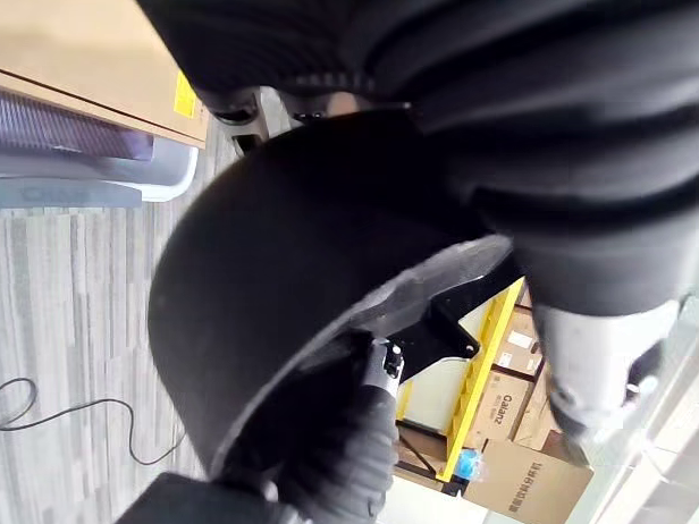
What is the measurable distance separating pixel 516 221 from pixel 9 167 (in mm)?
404

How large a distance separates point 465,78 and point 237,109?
7.7 centimetres

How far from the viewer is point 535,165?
62mm

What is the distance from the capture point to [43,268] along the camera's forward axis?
0.817 metres

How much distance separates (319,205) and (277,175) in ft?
0.066

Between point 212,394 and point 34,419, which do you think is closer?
point 212,394

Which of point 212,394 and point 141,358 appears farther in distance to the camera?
point 141,358

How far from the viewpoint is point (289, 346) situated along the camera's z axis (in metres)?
0.093

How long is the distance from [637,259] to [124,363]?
1.301m

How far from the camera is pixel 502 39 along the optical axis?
55 mm

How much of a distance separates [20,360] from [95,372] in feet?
0.693

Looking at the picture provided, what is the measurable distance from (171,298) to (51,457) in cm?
120.9

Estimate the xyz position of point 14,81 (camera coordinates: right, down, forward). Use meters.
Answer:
(-0.236, -0.127, 0.259)

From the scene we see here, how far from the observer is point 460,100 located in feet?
0.205

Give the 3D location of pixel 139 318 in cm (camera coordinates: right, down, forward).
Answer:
(-65.3, 17.7, 109.7)

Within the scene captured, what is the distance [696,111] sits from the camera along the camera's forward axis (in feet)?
0.190

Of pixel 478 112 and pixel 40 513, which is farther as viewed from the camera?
pixel 40 513

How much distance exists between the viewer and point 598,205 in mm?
61

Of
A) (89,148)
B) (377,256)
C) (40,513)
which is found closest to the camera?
(377,256)

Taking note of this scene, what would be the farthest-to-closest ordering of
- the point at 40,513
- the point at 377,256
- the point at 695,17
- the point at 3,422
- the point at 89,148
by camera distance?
the point at 40,513 → the point at 3,422 → the point at 89,148 → the point at 377,256 → the point at 695,17

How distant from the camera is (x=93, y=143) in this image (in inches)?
15.16

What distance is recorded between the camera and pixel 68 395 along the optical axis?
3.072ft

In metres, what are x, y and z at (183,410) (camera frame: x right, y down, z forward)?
(-0.057, 0.051, 0.118)
